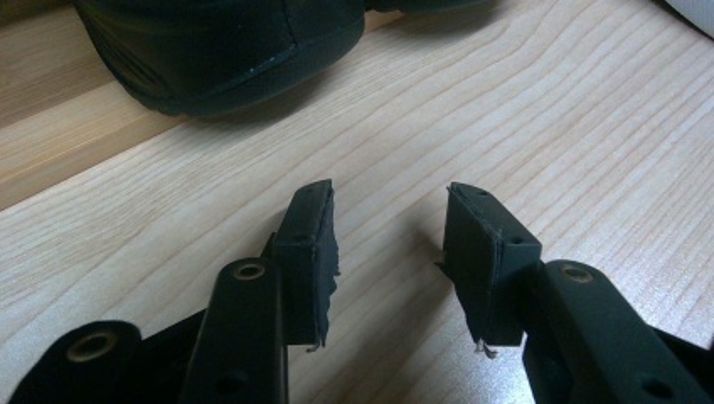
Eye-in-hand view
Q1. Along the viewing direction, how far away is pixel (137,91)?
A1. 10.7 cm

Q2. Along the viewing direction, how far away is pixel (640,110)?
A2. 14.0 cm

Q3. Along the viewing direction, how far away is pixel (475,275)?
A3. 7.8 cm

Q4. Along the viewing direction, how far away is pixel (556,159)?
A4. 12.8 cm

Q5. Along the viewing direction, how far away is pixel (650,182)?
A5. 12.5 cm

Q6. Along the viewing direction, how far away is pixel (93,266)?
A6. 10.5 cm

